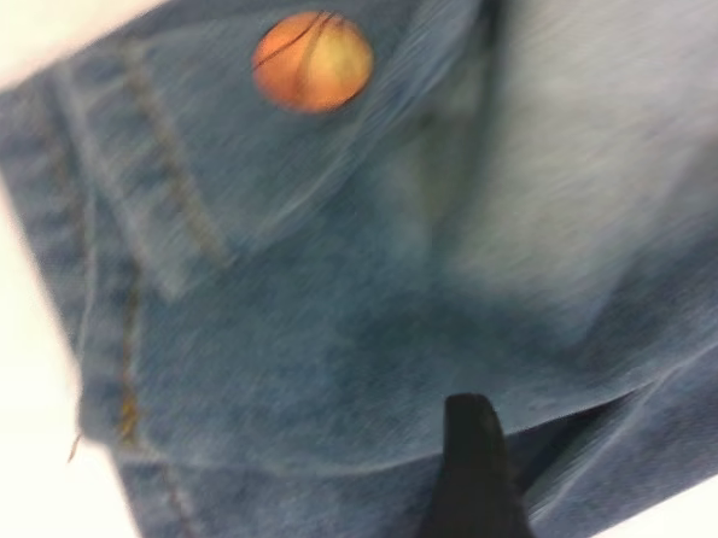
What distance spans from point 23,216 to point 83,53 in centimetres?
4.5

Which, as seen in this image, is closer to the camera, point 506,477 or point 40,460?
point 506,477

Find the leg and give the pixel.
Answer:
(331, 284)

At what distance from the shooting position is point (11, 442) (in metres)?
0.190

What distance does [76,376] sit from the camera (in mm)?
188

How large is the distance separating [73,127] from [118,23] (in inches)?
1.16

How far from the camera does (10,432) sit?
19.0 cm

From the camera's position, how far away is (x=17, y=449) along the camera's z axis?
0.621 ft

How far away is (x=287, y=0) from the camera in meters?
0.191

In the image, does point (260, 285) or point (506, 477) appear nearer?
point (506, 477)

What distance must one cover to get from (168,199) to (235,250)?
0.022m

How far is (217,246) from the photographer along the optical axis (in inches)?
7.26

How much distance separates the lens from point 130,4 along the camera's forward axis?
0.194 m

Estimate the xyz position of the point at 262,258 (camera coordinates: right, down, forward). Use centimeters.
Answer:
(-2.4, -0.3, 18.4)

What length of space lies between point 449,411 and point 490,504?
0.028 meters

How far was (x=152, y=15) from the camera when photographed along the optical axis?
19.4 centimetres

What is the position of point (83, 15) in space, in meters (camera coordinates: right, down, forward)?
(-0.072, -0.066, 0.195)
